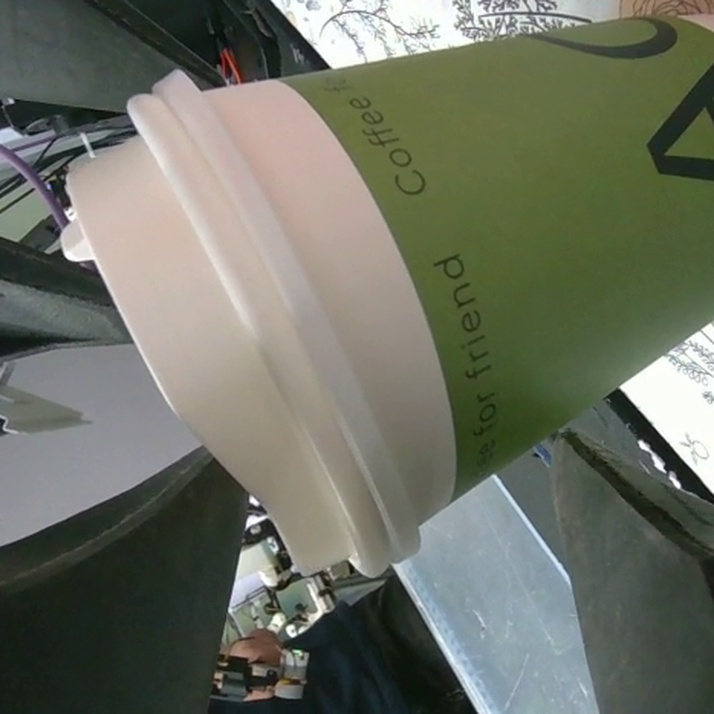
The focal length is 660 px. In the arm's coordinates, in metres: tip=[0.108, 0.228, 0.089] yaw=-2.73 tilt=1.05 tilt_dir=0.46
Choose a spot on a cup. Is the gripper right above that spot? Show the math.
Cup: pixel (577, 225)
Going straight down, the gripper lands at: (685, 292)
Gap right in the picture: about 0.019 m (measured in the arm's xy plane; from this camera angle, the point appears left of the landing spot)
Gap up in the picture: about 0.069 m
Picture right, in the arm's axes = (cos(yaw), sin(yaw)) = (cos(-2.73), sin(-2.73)) = (-0.916, -0.400)
Picture up, in the arm's axes = (-sin(yaw), cos(yaw)) = (0.400, -0.916)
Move = gap right * picture right + gap up * picture up = 0.019 * (-0.916, -0.400) + 0.069 * (0.400, -0.916) = (0.010, -0.071) m
Target = tip + move = (0.108, 0.228) + (0.010, -0.071) = (0.118, 0.157) m
Length of the move = sqrt(0.010^2 + (-0.071)^2) = 0.072 m
Lined up (within 0.02 m)? 0.072 >= 0.02, so no
